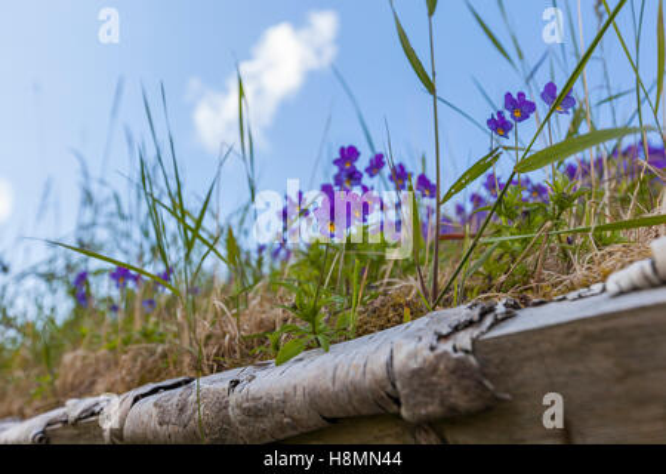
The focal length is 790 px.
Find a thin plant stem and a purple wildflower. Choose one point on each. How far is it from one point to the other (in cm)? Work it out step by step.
Thin plant stem: pixel (437, 162), depth ~ 47.7 cm
Purple wildflower: pixel (326, 218), depth ~ 56.0 cm
Difference across the image ~ 7.5 cm
Depth difference = 56.0 - 47.7 = 8.3 cm
Straight-line distance = sqrt(difference across the image**2 + depth difference**2) = sqrt(7.5**2 + 8.3**2) = 11.2 cm
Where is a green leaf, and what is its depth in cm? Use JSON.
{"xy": [570, 147], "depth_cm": 42.5}
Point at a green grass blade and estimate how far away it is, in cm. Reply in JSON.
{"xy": [116, 264], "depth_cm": 50.7}
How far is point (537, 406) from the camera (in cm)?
38.0
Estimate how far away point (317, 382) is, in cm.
42.6
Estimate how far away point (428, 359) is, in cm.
38.0
